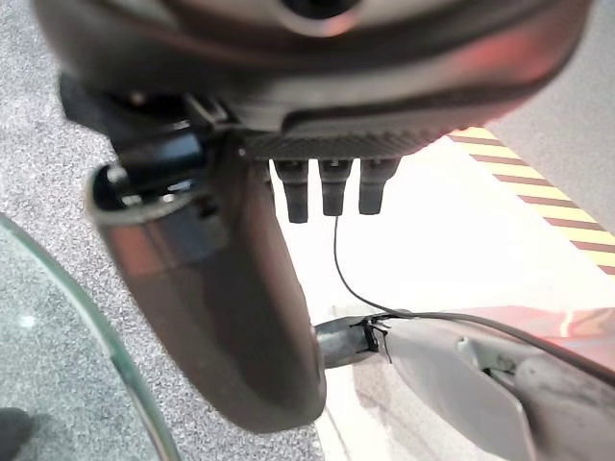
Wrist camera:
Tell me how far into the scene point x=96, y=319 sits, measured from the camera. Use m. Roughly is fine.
About 0.21 m.
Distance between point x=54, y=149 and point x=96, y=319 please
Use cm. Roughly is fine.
About 62 cm.
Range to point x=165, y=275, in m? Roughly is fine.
About 0.06 m.
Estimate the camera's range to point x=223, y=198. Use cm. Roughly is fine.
About 6 cm.
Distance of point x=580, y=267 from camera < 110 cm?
Yep.
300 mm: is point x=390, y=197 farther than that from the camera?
Yep.
